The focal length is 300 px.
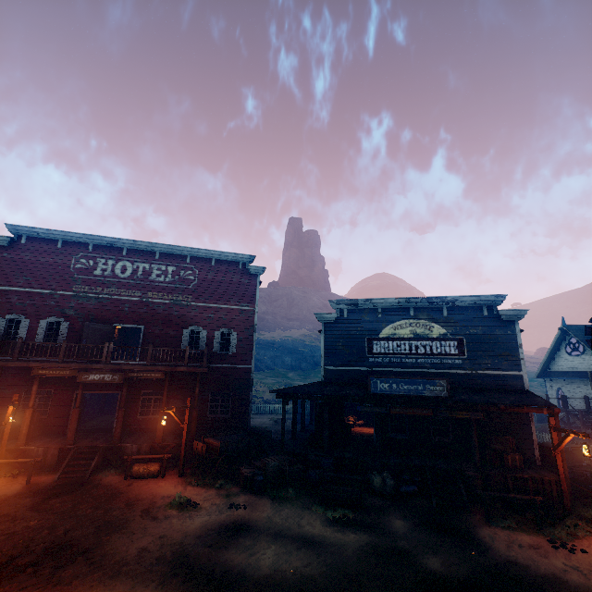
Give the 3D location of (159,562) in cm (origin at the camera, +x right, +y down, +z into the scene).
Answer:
(-345, 675, 749)

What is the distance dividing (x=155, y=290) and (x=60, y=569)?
14.7 m

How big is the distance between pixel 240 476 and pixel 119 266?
14906 millimetres

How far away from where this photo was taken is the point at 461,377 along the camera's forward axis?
592 inches

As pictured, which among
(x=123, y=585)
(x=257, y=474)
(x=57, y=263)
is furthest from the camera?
(x=57, y=263)

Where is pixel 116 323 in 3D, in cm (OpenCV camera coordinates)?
(-1128, 171, 1856)

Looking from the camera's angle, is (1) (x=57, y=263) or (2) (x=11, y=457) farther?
(1) (x=57, y=263)

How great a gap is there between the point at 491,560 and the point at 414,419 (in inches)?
281

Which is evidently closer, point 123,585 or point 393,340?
point 123,585

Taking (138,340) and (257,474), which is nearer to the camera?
(257,474)

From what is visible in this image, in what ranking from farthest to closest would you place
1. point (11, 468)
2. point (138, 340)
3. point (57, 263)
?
point (138, 340) > point (57, 263) > point (11, 468)

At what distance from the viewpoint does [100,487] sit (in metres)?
12.0

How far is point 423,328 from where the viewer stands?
16062 mm

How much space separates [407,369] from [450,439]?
3.73 metres

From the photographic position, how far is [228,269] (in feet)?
69.8

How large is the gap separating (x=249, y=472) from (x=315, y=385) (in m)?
5.33

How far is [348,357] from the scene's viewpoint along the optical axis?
1670 cm

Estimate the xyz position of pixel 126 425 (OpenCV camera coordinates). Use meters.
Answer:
(-10.02, 7.67, 17.47)

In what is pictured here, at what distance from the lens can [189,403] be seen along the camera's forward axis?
14164 mm

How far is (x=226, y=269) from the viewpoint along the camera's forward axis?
21.2 m

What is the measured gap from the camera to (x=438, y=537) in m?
9.07

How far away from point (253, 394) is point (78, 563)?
32.3 metres

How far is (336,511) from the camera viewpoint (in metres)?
10.4
